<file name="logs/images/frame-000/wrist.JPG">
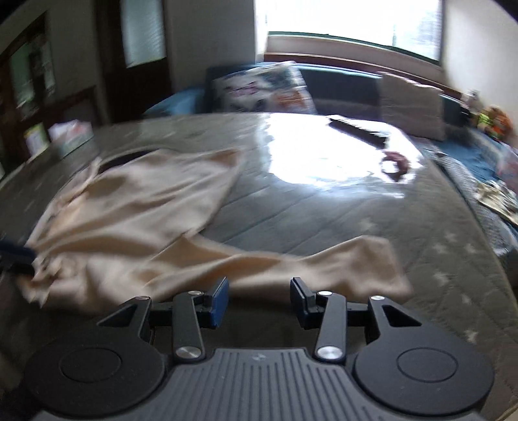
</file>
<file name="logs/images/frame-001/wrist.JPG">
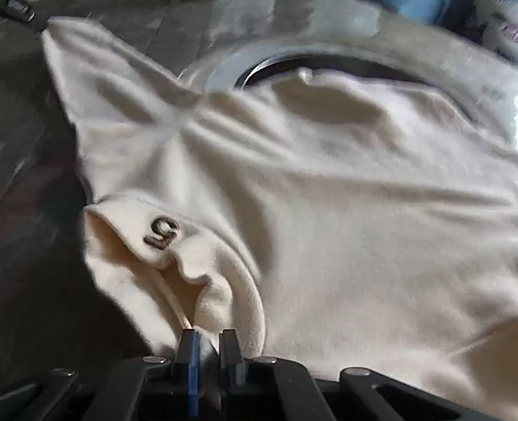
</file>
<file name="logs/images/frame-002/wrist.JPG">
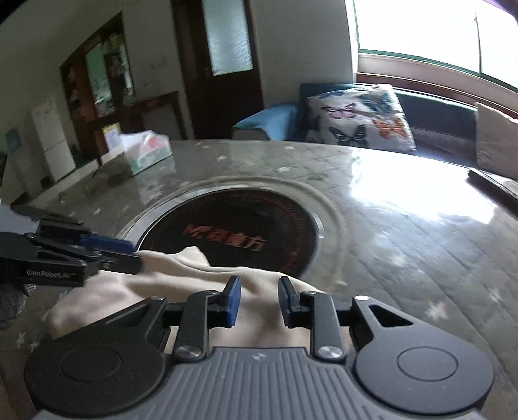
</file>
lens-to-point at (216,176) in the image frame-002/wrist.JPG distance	42 centimetres.
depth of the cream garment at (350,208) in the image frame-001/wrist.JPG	23 centimetres.
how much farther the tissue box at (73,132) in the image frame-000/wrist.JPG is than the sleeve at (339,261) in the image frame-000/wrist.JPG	30 centimetres.
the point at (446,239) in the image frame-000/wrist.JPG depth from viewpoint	24 centimetres.
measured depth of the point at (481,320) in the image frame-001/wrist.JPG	18 centimetres.
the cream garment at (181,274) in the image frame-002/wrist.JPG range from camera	19 centimetres.
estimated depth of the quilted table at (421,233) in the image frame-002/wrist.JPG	24 centimetres.
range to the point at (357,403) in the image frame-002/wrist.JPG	4 centimetres.
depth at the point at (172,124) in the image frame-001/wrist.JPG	29 centimetres.
